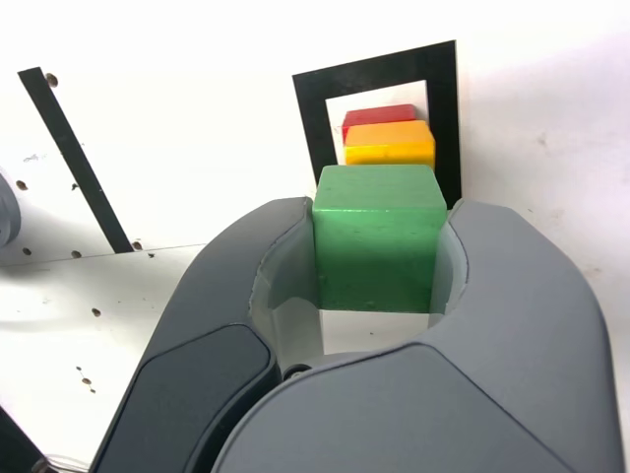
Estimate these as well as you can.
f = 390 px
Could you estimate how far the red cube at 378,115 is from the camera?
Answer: I'd say 0.223 metres.
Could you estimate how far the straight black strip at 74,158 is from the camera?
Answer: I'd say 0.292 metres.
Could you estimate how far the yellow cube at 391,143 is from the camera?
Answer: I'd say 0.171 metres.
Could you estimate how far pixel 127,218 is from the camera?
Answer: I'd say 0.312 metres.
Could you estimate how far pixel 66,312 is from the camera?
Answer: I'd say 0.381 metres.
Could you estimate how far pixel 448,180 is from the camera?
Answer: I'd say 0.256 metres.
